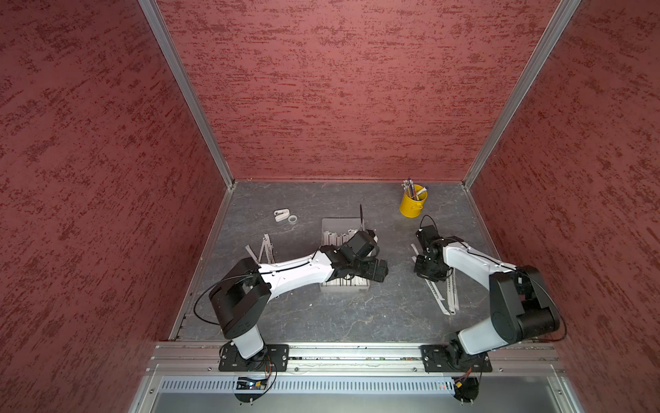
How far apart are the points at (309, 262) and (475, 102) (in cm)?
88.0
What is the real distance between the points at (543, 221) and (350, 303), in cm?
69.1
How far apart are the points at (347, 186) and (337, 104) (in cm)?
40.5
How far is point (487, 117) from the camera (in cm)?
100.2
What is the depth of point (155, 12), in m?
0.720
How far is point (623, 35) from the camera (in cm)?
59.2
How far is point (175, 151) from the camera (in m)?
0.860
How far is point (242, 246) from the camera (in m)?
0.998
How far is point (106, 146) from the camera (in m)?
0.600
